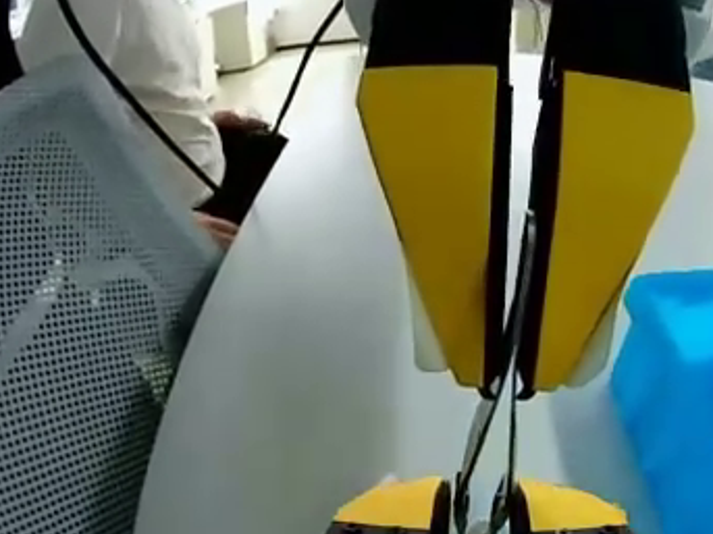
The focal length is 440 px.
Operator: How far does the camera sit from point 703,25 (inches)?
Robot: Somewhere near 1.9 in.
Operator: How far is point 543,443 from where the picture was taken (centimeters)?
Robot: 14.5 cm from the camera.
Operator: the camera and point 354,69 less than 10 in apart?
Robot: No
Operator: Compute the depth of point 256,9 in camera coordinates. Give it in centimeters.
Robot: It's roughly 356.8 cm from the lens.
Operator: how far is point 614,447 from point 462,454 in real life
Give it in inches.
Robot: ~2.3 in
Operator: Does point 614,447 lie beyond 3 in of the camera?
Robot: Yes
